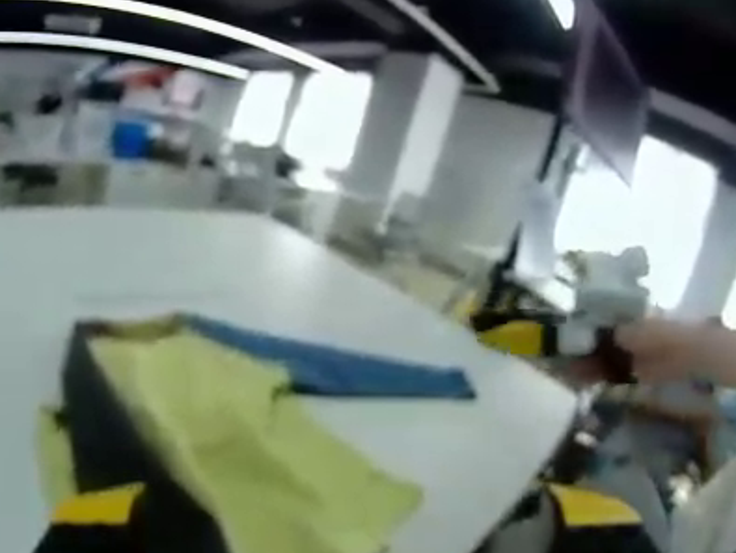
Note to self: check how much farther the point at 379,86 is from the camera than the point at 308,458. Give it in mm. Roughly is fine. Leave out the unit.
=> 4254
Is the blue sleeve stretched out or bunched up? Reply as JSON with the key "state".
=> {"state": "stretched out"}
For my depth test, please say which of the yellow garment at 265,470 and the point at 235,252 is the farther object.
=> point at 235,252
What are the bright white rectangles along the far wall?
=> Windows with daylight
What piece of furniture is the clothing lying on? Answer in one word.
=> Table
